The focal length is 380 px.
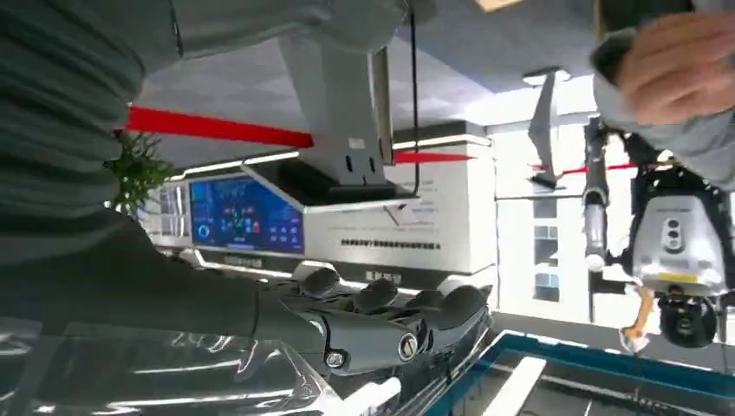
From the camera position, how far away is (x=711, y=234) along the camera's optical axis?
1365 millimetres

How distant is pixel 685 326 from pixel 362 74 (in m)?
1.640

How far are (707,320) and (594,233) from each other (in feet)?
1.693

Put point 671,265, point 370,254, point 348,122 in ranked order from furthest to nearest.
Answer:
point 370,254 > point 671,265 > point 348,122

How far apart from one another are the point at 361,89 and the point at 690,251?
4.454 feet

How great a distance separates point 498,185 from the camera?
5727 millimetres

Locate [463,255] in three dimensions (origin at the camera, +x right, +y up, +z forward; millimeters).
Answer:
(1326, -628, 5221)

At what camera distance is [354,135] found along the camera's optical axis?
3.607ft

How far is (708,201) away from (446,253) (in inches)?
158.21

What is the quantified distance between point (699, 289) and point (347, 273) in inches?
206.41

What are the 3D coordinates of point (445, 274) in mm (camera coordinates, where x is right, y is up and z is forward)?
(1100, -916, 5357)

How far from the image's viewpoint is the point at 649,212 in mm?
1484

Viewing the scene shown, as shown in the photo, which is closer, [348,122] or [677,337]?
[348,122]

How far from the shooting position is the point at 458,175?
17.120ft

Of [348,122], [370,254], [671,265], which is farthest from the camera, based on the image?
[370,254]

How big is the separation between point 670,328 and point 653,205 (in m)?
0.551

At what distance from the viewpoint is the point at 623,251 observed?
1607 millimetres

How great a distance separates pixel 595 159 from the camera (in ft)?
5.581

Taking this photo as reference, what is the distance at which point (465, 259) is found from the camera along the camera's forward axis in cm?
520.2

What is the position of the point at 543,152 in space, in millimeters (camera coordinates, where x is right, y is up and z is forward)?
(1493, 493, 3170)

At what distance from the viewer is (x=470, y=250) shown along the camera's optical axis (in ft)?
16.939
